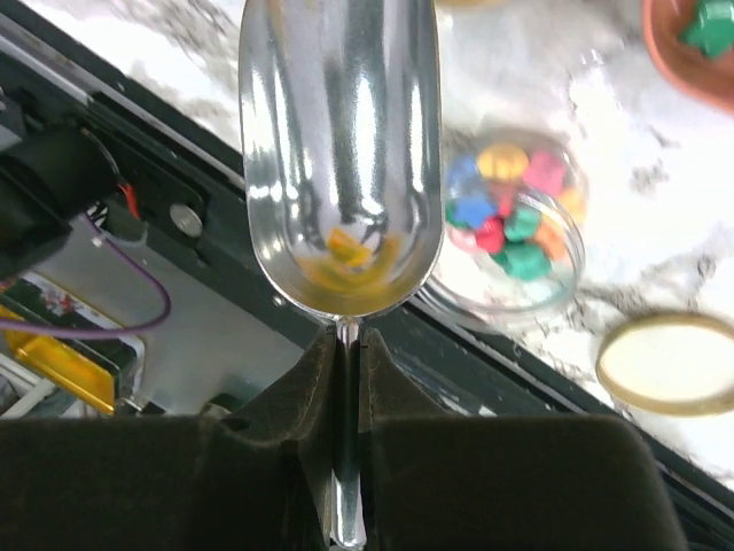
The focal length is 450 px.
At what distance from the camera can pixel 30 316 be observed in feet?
1.721

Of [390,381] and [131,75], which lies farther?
[131,75]

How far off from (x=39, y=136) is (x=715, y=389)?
48.4 cm

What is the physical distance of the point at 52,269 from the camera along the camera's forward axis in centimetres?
54.0

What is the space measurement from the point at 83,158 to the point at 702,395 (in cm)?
45.5

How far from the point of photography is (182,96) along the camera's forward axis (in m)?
0.294

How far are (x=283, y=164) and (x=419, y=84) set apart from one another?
4.0 centimetres

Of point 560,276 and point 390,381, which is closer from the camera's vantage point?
point 390,381

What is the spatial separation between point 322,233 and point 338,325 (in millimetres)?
29

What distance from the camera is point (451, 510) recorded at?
30mm

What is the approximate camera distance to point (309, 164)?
0.118 meters

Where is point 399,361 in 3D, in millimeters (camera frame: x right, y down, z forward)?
(26, 72, 389)

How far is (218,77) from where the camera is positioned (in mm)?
274

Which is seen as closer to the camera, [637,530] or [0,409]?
[637,530]

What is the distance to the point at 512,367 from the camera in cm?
34.6

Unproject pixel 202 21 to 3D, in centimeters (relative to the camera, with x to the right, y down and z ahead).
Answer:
(-9.5, -14.6, 25.3)

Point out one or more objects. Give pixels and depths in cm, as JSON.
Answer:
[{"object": "shiny metal scoop", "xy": [338, 149], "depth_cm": 11.6}]

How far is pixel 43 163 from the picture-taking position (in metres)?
0.304
